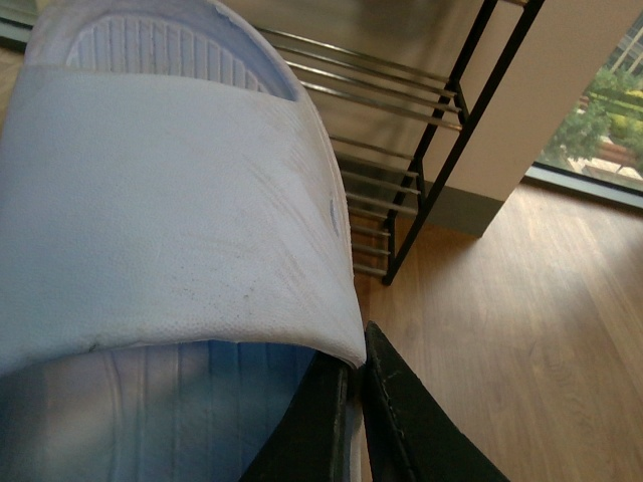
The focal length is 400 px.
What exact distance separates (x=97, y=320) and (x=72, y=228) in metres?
0.019

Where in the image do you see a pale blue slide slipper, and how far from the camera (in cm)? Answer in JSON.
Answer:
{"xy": [172, 200], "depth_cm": 7.4}

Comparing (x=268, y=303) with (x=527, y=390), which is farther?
(x=527, y=390)

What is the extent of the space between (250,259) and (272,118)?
0.144 ft

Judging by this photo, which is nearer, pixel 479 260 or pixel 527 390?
pixel 527 390

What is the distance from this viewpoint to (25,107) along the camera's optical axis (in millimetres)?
89

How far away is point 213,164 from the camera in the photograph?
0.268 feet

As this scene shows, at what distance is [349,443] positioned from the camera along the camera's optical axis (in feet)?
0.261

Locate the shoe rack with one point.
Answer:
[448,169]

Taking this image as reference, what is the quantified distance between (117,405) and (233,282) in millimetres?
64

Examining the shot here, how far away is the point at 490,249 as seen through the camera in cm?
90.5

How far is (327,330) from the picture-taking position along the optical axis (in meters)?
0.077

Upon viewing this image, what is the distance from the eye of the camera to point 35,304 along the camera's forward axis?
0.062 meters

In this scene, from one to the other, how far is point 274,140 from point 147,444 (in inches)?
3.28

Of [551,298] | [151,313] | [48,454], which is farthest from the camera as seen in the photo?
[551,298]

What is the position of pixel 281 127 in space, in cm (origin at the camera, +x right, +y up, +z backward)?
(-1.0, 3.0, -10.1)

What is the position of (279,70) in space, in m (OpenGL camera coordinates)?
(-0.012, 0.051, -0.115)

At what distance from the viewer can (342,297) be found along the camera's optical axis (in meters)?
0.084

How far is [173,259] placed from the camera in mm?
67
